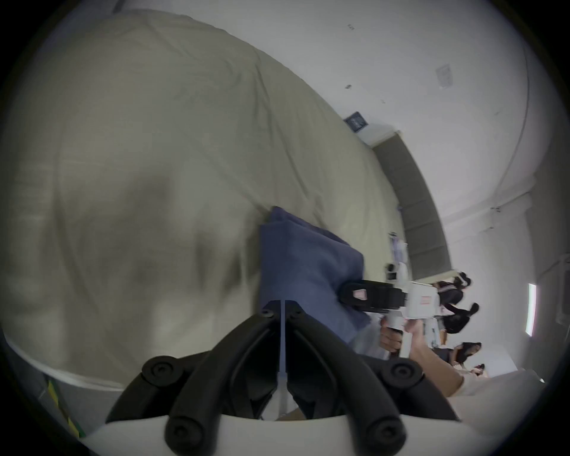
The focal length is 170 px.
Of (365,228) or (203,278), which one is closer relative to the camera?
(203,278)

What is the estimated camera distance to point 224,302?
0.137 meters

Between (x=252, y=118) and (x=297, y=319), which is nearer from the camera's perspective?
(x=297, y=319)

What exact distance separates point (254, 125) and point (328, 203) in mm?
219

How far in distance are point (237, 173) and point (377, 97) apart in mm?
1323

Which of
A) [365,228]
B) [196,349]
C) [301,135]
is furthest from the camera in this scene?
[365,228]

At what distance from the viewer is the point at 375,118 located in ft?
3.402

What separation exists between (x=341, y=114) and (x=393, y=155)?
507 millimetres

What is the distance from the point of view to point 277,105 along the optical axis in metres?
0.334

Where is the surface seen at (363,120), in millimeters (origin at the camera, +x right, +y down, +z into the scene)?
(622, -861, 1073)

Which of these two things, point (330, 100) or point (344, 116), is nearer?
point (330, 100)

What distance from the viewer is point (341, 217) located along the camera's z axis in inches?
15.62

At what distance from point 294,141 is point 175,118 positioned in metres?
0.250

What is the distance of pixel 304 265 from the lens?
17.4 cm

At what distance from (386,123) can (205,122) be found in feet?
4.929

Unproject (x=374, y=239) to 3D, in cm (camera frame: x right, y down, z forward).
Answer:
(33.6, 4.0, 57.8)

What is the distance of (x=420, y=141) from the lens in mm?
1171

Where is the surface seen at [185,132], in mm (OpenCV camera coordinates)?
(-113, -108, 149)

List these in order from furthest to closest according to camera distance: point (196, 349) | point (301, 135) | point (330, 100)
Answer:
point (330, 100)
point (301, 135)
point (196, 349)

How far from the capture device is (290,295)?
155mm

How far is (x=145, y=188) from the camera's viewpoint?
0.362 ft

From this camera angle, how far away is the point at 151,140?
4.65 inches

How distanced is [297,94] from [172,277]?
2.210 feet
